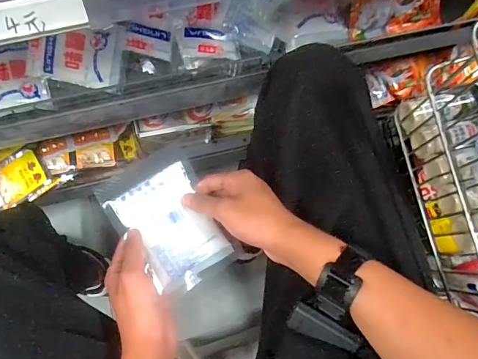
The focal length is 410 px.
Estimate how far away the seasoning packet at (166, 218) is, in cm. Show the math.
Endpoints: (129, 164), (199, 283)
Real size ≈ 16.1 cm
Size in pixels = √((199 − 129)² + (283 − 164)²) = 138 px
Depth = focal length × real size / size in pixels = 410 × 16.1 / 138 = 47.8 cm
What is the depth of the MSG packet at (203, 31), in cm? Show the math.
Endpoints: (197, 5), (211, 62)
Real size ≈ 8.3 cm
Size in pixels = √((211 − 197)² + (62 − 5)²) = 59 px
Depth = focal length × real size / size in pixels = 410 × 8.3 / 59 = 57.7 cm
